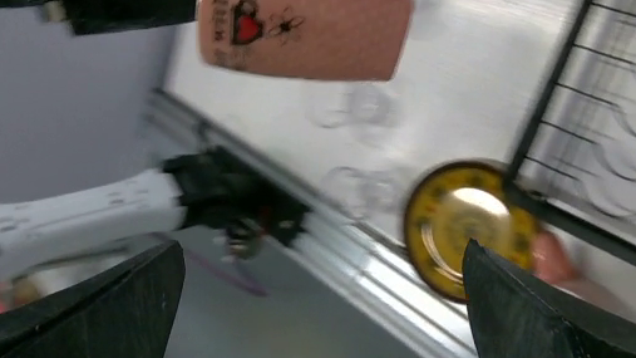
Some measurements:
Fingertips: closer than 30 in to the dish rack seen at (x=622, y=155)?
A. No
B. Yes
B
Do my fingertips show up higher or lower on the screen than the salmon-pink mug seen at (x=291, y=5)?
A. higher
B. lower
B
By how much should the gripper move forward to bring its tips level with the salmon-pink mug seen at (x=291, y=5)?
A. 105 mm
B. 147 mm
A
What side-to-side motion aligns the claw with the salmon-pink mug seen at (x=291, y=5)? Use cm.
Left by 1.5 cm.
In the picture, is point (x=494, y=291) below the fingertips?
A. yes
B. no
A
